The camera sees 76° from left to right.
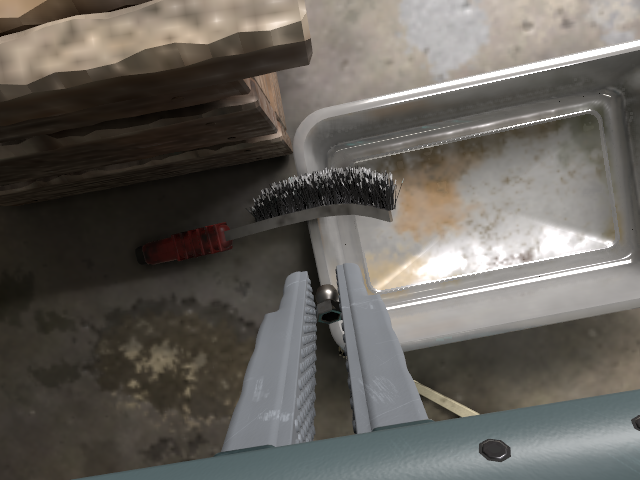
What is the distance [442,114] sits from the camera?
337mm

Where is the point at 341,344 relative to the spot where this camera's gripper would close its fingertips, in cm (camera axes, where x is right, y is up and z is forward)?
(1.4, -5.7, 11.5)

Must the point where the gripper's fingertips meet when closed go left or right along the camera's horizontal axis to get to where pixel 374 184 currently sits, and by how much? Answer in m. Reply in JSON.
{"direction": "right", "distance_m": 0.034}

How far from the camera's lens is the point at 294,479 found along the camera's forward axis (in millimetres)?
67

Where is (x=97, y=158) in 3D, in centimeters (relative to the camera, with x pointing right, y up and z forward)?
(-13.1, 4.8, 24.2)

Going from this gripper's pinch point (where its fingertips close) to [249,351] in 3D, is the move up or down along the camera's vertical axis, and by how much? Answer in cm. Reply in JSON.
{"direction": "down", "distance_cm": 7.7}

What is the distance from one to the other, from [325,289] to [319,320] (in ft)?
0.051

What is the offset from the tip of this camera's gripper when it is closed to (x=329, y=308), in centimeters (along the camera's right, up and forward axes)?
(0.2, -0.8, -1.0)

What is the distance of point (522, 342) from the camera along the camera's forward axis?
1.211 ft

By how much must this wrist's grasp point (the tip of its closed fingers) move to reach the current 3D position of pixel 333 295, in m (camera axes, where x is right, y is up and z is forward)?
(0.004, -0.003, -0.002)

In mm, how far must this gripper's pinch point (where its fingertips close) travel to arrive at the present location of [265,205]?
125

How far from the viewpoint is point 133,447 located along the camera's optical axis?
1.279 ft

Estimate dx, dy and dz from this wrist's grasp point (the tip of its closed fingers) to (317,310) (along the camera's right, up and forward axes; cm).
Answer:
(-0.4, -0.9, -0.6)

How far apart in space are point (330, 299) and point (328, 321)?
0.013 metres

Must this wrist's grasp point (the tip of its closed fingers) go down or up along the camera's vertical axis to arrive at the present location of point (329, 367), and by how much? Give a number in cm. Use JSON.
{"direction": "down", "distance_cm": 9.2}

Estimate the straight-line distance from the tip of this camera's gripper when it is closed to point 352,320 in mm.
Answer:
67

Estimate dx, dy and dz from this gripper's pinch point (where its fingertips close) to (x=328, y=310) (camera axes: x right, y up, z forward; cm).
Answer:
(0.1, -0.9, -1.0)

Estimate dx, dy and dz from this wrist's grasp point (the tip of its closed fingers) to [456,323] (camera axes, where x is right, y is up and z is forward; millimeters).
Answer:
(106, -41, 120)

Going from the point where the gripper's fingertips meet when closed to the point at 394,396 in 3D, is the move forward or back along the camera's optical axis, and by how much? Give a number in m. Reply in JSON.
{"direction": "back", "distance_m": 0.109}
